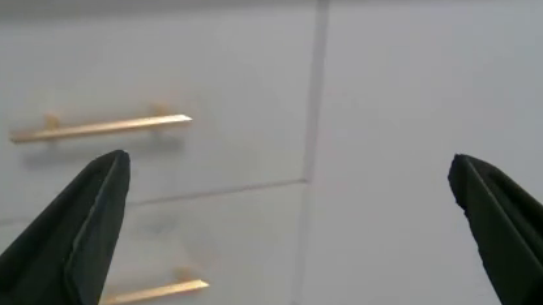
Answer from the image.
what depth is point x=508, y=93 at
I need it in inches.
21.1 in
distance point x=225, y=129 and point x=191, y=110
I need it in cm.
4.4 cm
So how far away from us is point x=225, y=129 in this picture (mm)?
453 mm
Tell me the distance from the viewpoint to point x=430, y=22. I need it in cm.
44.7 cm
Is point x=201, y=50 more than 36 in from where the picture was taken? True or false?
false
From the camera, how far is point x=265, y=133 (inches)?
18.6 in
